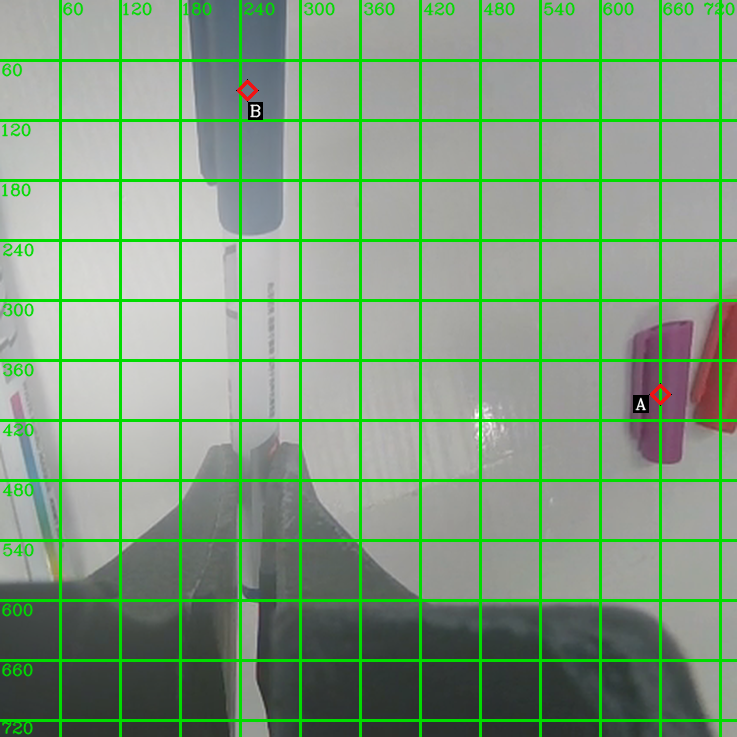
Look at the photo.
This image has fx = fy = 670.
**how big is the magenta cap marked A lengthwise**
41 millimeters

